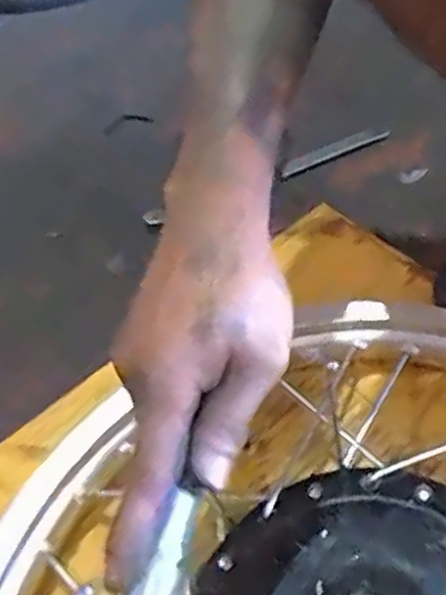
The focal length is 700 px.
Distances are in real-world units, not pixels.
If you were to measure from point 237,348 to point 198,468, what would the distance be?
0.051 m

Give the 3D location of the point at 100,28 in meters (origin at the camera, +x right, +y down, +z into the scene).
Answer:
(-0.181, -0.398, 1.007)

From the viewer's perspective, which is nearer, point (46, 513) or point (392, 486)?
point (392, 486)

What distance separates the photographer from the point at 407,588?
1.238 ft

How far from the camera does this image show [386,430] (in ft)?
1.686

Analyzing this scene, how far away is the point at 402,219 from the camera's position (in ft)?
2.176

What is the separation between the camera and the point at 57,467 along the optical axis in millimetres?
478

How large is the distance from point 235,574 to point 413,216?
38.1 cm

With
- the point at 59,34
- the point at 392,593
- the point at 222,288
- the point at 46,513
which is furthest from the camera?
the point at 59,34

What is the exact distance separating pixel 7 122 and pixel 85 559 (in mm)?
620

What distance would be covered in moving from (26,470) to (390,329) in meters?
0.279

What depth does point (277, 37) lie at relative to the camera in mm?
341

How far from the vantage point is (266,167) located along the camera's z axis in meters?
0.337

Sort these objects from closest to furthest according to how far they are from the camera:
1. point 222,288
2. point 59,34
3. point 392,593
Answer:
point 222,288
point 392,593
point 59,34

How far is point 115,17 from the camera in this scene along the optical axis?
101.9cm

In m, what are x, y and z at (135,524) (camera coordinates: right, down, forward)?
(-0.033, 0.086, 0.298)

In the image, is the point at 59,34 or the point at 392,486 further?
the point at 59,34

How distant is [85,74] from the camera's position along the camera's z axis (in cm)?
101.0

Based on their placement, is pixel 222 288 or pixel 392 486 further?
pixel 392 486

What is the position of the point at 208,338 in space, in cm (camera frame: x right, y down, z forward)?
(-0.5, 1.6, 30.5)

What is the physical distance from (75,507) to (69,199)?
60.0 cm

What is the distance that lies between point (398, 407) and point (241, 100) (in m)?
0.283

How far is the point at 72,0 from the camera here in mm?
984
